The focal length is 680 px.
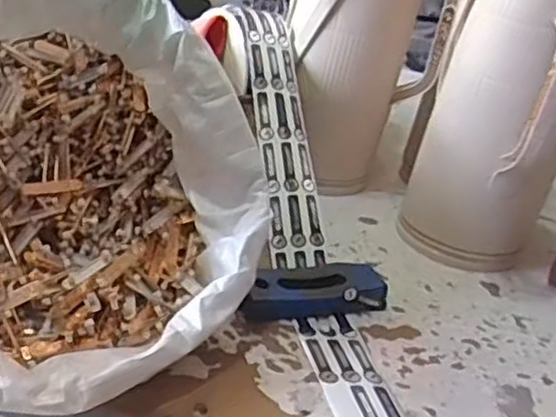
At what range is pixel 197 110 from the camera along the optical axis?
1.840ft

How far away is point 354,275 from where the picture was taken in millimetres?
665

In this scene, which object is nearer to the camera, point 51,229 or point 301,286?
point 51,229

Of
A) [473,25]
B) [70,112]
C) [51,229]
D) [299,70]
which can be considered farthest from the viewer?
[299,70]

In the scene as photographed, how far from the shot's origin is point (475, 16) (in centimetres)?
70.5

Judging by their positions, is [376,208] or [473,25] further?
[376,208]

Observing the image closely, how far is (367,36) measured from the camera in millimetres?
797

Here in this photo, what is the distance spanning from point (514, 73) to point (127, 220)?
1.249 feet

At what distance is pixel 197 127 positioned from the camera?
564mm

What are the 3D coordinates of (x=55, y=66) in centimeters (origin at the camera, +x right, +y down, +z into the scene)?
(-22.4, -14.3, 66.1)

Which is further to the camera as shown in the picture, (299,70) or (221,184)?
(299,70)

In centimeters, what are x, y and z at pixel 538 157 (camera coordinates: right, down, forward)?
(23.9, -4.6, 69.9)

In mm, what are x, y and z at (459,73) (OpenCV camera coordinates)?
(175, -133, 731)

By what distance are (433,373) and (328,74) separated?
1.209ft

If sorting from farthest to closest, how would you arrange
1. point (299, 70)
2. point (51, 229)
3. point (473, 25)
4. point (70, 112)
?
point (299, 70) > point (473, 25) > point (70, 112) > point (51, 229)

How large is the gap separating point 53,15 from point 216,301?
0.255 m

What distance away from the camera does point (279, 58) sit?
78.6 cm

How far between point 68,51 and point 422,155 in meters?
0.395

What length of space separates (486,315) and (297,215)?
0.203 meters

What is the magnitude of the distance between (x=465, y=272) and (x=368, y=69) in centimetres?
25.3

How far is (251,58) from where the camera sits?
2.533ft

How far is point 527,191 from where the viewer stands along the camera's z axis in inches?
28.85

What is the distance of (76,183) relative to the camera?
1.971ft
